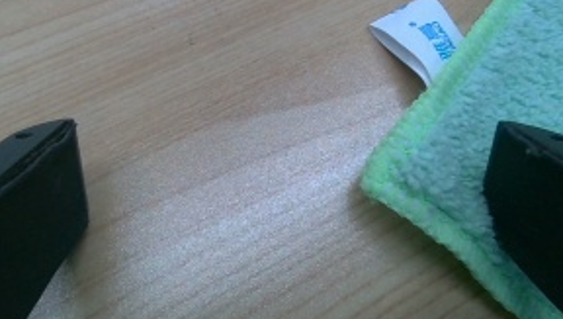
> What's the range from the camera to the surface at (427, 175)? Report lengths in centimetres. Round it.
9 centimeters
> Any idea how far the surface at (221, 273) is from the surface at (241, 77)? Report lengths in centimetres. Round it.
5 centimeters
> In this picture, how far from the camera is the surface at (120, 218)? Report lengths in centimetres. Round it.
10 centimeters
